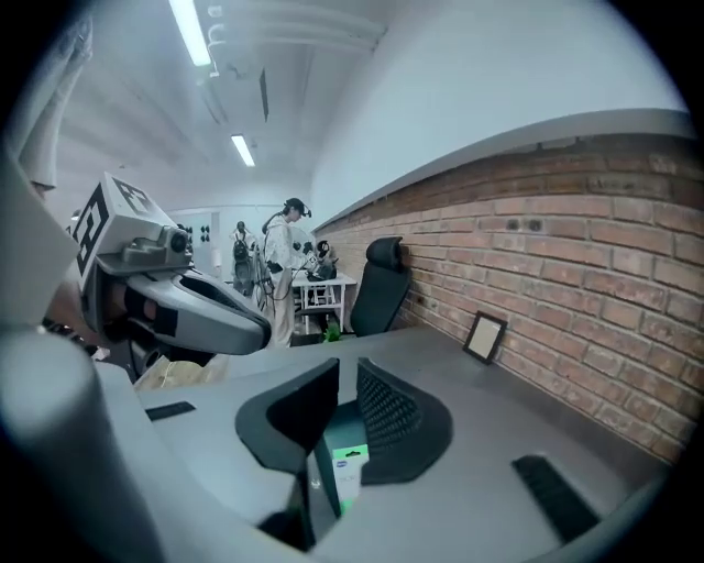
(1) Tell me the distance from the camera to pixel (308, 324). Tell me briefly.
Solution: 1.62 m from the camera.
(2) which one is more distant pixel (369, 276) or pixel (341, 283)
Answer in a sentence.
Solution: Pixel (341, 283) lies farther out.
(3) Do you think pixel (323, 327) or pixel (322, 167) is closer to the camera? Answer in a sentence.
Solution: Pixel (323, 327) is closest.
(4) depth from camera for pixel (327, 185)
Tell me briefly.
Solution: Looks like 2.27 m.
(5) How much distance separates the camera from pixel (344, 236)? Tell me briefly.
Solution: Depth: 2.05 m.
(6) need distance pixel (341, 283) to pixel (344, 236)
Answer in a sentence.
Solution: It comes to 0.71 m.
